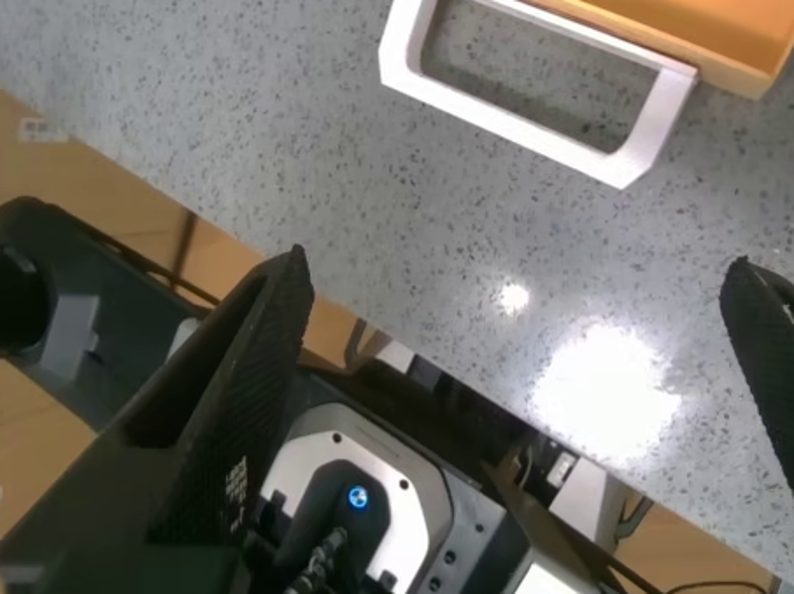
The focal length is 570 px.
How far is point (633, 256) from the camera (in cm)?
29.1
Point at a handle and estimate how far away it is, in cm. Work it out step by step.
Location: (619, 165)
Opposite edges: (388, 24), (667, 132)
Size in pixels = √((667 − 388)² + (132 − 24)²) = 299 px
Real size ≈ 14.5 cm
Depth = focal length × real size / size in pixels = 570 × 14.5 / 299 = 27.6 cm
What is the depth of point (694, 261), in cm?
28.1
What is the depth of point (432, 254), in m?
0.330
